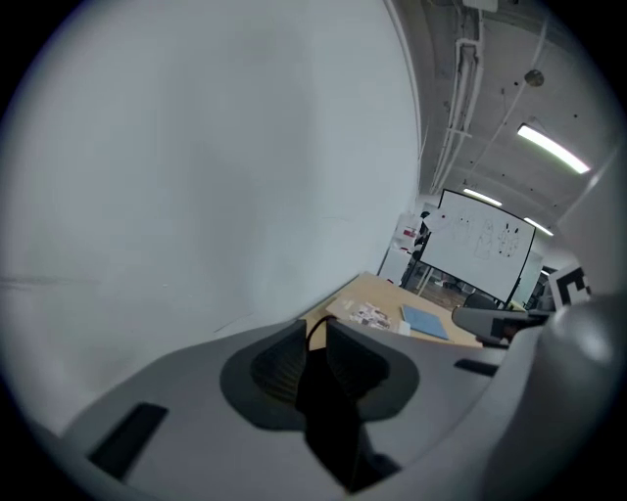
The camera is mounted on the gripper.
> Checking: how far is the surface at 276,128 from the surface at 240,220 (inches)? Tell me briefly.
It's about 5.9 inches.
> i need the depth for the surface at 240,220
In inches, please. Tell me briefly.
Somewhere near 7.9 inches.
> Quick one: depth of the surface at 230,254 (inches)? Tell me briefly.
It's about 8.2 inches away.
